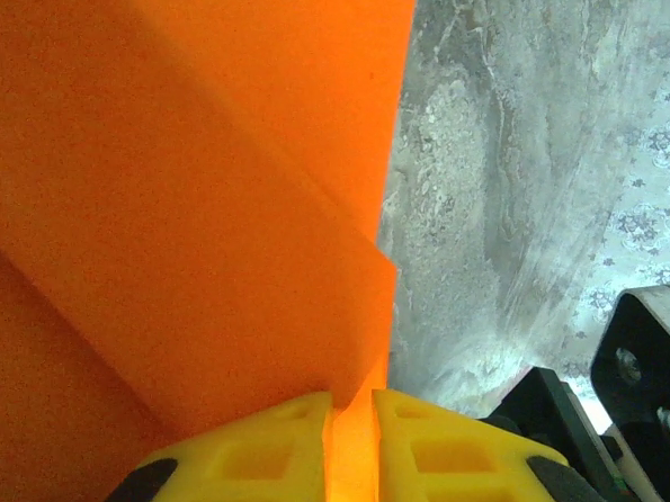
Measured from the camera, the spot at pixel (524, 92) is 16.1 cm away.
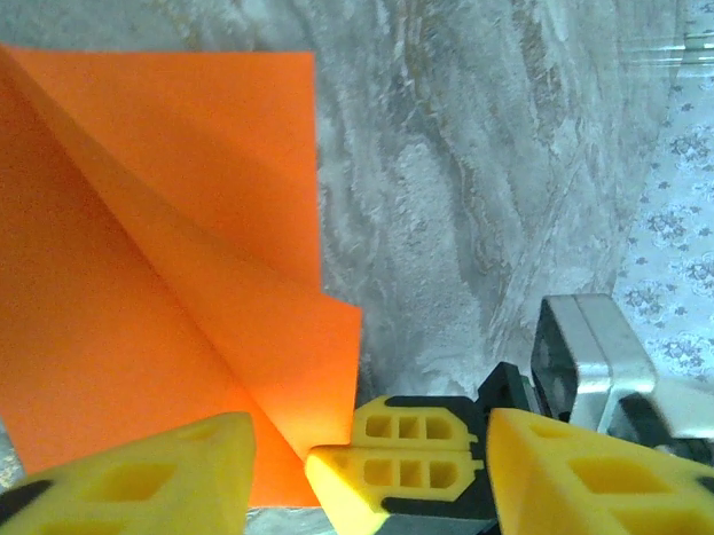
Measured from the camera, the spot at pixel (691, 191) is 62.5 cm away.
